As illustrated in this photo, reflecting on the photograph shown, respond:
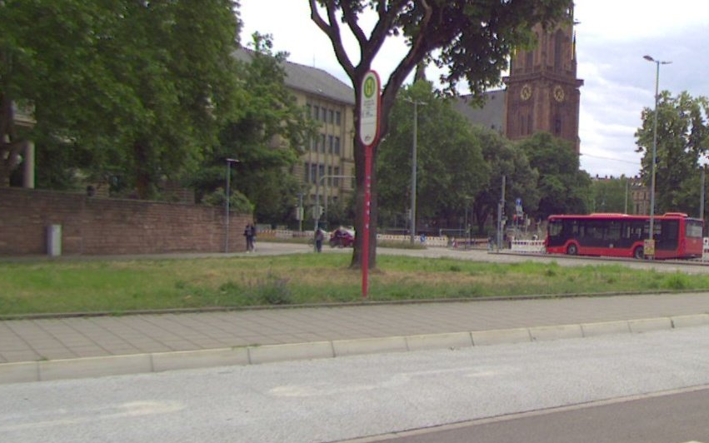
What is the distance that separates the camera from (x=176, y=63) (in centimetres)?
3512

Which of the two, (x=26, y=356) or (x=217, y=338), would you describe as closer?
(x=26, y=356)

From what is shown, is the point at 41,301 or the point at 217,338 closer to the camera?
the point at 217,338

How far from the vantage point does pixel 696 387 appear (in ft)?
27.1

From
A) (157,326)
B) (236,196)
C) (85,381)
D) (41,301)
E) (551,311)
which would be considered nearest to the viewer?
(85,381)

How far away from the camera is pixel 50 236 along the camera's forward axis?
33012 millimetres

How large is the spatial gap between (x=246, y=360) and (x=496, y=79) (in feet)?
39.4

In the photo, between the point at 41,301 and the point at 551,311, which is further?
the point at 551,311

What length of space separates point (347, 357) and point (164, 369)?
199cm

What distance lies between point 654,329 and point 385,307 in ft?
13.7

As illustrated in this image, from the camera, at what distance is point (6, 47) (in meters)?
26.2

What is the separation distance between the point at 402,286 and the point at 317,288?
1.56m

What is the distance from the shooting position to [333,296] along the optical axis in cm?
1330

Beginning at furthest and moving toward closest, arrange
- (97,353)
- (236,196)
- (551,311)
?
(236,196)
(551,311)
(97,353)

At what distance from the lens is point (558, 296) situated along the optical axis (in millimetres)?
15027

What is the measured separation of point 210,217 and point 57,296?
3059 cm

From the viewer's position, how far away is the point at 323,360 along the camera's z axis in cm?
946

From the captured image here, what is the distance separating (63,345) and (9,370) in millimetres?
1020

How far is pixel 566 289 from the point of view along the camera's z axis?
15627 millimetres

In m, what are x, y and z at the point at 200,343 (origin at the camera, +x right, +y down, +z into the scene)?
(-1.61, 1.28, 9.37)

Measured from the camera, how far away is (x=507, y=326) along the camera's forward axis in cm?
1114

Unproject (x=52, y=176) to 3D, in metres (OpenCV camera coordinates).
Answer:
(-22.81, -3.24, 70.36)

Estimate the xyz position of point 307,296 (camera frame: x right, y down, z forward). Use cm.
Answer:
(-67, 113, 1315)
